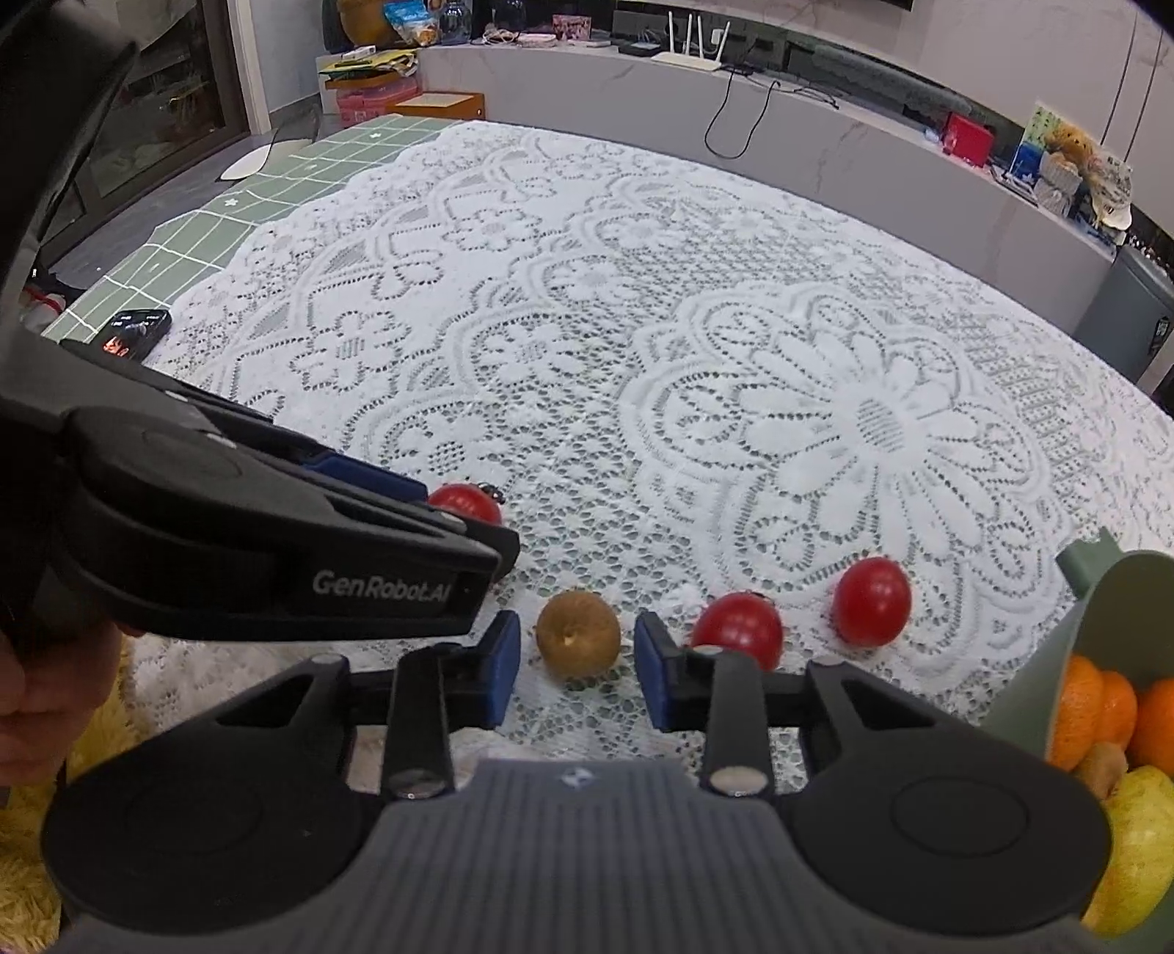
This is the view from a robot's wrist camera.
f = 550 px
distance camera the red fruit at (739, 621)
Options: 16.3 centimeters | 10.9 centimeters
16.3 centimeters
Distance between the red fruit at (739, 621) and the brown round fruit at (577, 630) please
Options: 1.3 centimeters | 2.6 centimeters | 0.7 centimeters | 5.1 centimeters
5.1 centimeters
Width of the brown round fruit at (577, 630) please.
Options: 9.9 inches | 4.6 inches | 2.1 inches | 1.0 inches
1.0 inches
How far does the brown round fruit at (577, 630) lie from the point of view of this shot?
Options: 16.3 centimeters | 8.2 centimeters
16.3 centimeters
